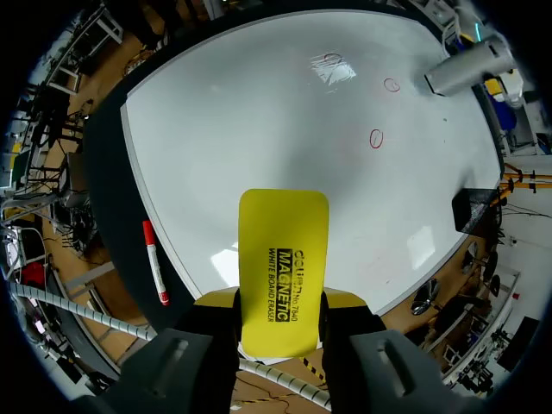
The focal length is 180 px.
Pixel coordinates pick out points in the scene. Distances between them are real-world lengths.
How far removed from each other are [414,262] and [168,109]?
0.476m

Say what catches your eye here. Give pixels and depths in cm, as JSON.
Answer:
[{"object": "eraser", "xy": [284, 267], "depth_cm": 8.7}]

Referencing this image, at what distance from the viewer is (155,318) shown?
24.6 centimetres

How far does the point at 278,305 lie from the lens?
0.279 ft

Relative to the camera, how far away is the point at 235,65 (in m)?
0.208

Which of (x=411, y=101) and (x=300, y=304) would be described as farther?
(x=411, y=101)

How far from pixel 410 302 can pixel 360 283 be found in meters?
1.462

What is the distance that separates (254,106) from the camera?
216mm

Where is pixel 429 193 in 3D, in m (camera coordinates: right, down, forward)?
(0.253, -0.030, 0.231)

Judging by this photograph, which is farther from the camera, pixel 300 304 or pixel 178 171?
pixel 178 171

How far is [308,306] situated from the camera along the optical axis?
0.280 feet

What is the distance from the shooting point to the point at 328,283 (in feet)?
0.783

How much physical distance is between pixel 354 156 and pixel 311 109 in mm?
88

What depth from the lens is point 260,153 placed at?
0.728 feet

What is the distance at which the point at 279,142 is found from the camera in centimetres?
22.1

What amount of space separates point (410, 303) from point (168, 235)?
1720 millimetres

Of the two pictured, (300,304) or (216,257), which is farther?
(216,257)

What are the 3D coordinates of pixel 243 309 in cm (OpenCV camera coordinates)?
(-2.0, 5.2, 8.5)
